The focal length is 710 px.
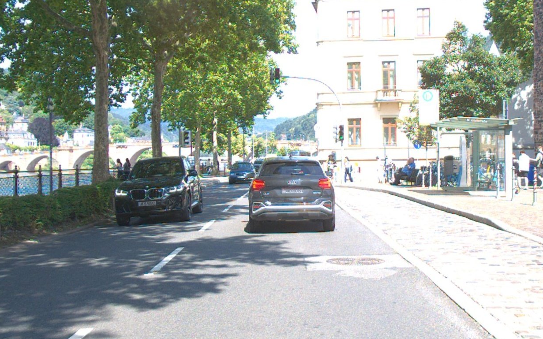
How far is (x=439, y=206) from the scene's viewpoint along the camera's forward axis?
19.2m

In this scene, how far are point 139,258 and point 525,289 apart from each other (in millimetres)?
6195

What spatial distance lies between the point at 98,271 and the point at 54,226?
7.77m

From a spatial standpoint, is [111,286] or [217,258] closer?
[111,286]

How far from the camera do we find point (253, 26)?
110 ft

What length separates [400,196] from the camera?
24963 mm

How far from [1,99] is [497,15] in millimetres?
49991

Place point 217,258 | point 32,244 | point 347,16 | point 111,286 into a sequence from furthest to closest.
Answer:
point 347,16 → point 32,244 → point 217,258 → point 111,286

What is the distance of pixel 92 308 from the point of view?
7.63 m

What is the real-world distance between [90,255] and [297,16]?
2931 cm

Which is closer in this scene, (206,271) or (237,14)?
(206,271)

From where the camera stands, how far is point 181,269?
10027 mm

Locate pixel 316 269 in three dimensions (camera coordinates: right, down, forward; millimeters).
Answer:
(591, 1263, 9453)

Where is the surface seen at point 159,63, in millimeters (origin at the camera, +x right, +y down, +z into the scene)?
(-5729, -5191, 36808)

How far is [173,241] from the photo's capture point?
13.6m

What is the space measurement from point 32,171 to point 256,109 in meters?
46.8

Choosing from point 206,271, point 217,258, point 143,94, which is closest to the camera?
point 206,271

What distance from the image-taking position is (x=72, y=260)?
11.7 metres

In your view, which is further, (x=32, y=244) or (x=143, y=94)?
(x=143, y=94)

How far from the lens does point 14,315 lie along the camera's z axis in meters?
7.44

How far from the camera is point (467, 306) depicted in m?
7.01

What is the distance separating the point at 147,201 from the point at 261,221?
5.33m

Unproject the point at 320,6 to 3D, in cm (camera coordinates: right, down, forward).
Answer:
(383, -1206, 5508)
